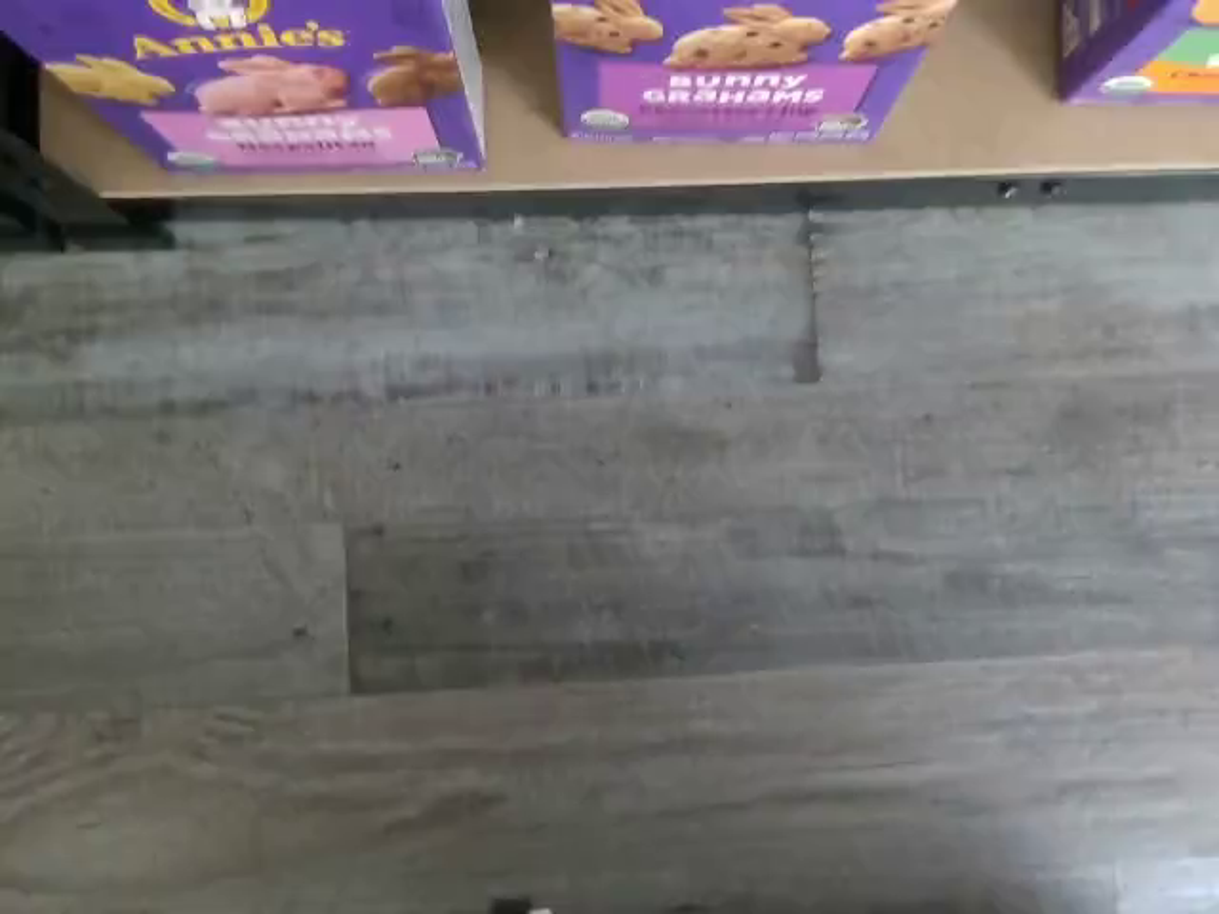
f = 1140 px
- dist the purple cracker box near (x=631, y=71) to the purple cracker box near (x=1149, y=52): 8.2 in
